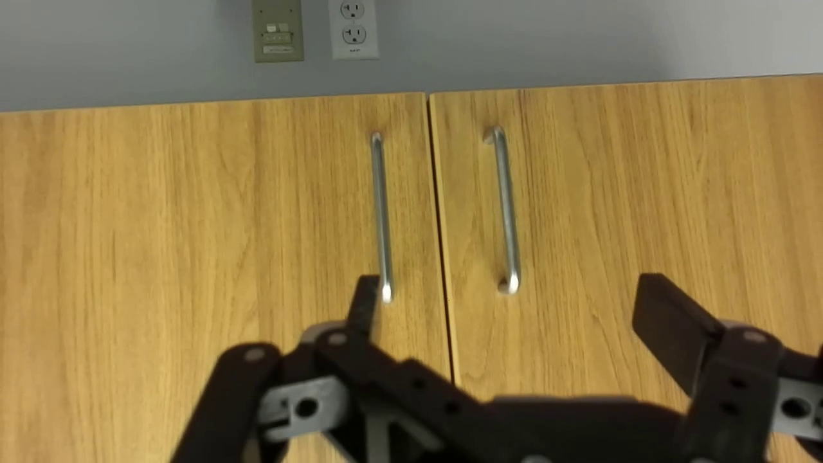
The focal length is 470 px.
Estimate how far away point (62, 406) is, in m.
0.281
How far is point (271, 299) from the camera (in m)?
0.298
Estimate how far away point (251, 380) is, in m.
0.099
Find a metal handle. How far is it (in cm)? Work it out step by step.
Position in the image: (496, 136)
Opposite edges: (494, 127), (511, 294)
Apparent span = sqrt((511 - 494)^2 + (294 - 127)^2) = 168 px
Real span: about 10.4 cm
Distance from the camera = focal length * real span / apparent span = 470 * 10.4 / 168 = 29.1 cm
